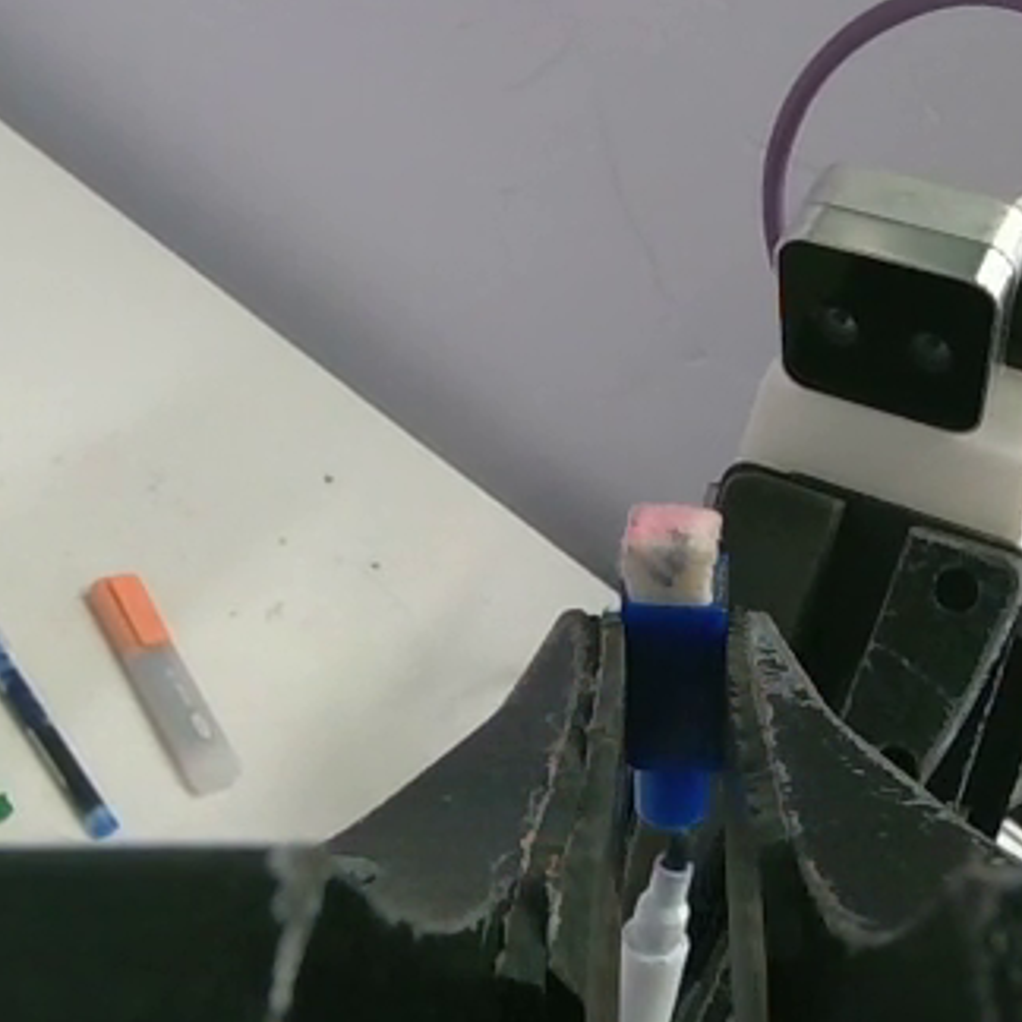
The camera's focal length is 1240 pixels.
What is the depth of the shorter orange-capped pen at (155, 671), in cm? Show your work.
Actual span ≈ 11.3 cm
Endpoints: (107, 579), (217, 789)
Span in pixels = sqrt((217 - 107)^2 + (789 - 579)^2) = 237 px
Depth = focal length * actual span / span in pixels = 1240 * 11.3 / 237 = 59.1 cm
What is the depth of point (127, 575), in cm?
59.0
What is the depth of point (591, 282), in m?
0.78
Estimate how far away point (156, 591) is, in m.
0.61
